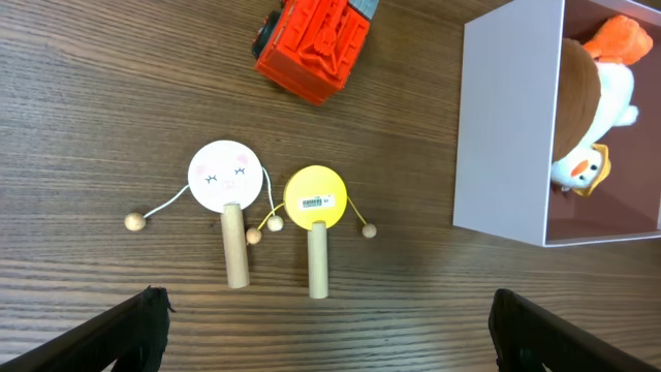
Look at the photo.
Gripper-to-plush toy near (621,42) alignment offset, please. Use cm.
24.4 cm to the right, 5.8 cm up
In gripper-forward terms, how far away is the plush toy near (621,42) from the tips? Use cm.
23.4 cm
